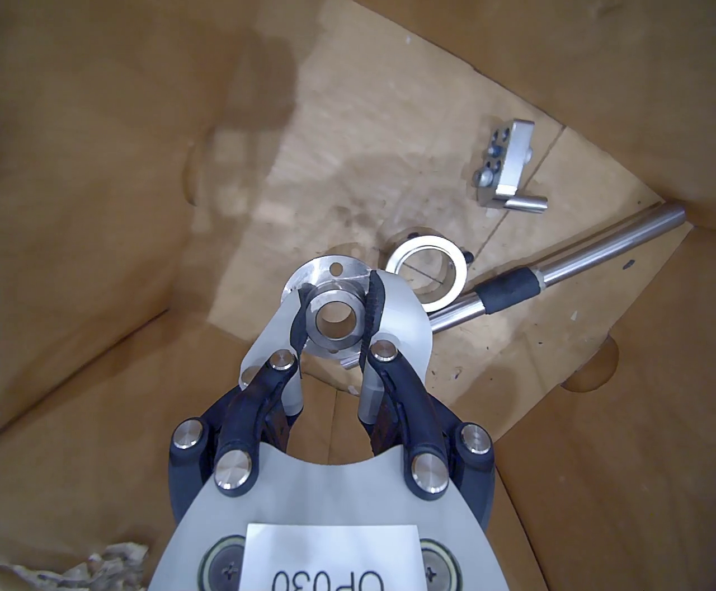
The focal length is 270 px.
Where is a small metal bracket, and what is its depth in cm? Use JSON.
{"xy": [505, 165], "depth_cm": 12.4}
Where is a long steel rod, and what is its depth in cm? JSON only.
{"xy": [587, 257], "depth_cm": 14.5}
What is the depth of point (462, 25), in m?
0.102
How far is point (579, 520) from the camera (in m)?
0.140
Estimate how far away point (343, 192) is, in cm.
15.7
